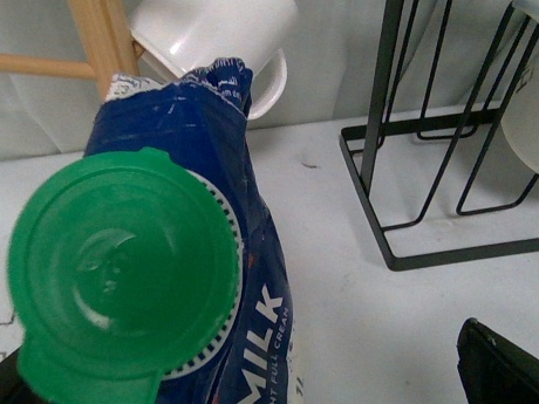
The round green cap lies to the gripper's left.
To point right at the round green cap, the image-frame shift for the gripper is up.
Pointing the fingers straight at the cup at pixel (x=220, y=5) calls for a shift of 0.01 m to the left and 0.05 m up.
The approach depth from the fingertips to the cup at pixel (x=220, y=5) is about 0.16 m.
